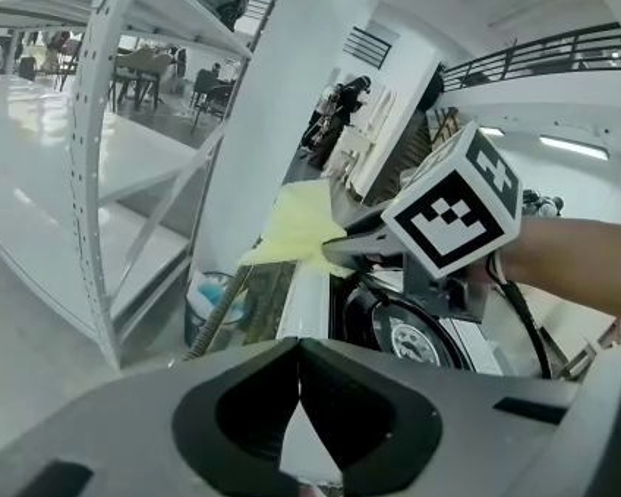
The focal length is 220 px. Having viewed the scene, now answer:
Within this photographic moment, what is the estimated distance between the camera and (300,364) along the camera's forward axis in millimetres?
102

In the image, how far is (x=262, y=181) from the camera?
0.70 m

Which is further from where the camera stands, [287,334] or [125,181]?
[125,181]

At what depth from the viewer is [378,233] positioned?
0.20 metres

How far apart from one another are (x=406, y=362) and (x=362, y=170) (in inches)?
119.86

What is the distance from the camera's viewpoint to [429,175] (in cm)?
11.8

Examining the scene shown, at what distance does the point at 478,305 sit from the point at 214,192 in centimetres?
75.2

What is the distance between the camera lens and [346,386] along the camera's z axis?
0.08 m

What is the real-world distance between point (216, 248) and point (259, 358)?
2.722ft

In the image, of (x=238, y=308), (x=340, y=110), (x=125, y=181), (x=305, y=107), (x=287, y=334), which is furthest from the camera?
(x=340, y=110)

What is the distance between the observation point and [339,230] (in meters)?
0.26

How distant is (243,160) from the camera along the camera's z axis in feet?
2.12

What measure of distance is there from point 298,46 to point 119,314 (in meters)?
0.98

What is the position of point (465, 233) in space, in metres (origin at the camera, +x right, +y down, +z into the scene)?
(0.097, -0.008, 0.123)

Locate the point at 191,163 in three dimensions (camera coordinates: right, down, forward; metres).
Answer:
(-0.378, -0.266, 0.608)

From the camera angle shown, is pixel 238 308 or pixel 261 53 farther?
pixel 261 53

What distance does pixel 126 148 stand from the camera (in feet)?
1.67

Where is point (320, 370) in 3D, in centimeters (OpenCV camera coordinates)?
(0.5, 5.3, 9.0)

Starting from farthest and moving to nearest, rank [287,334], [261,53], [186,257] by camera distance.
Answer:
[186,257], [261,53], [287,334]

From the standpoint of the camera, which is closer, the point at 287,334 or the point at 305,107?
the point at 287,334

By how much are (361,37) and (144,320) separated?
6974 millimetres

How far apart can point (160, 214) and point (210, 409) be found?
0.65m

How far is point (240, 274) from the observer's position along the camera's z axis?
1.003 feet
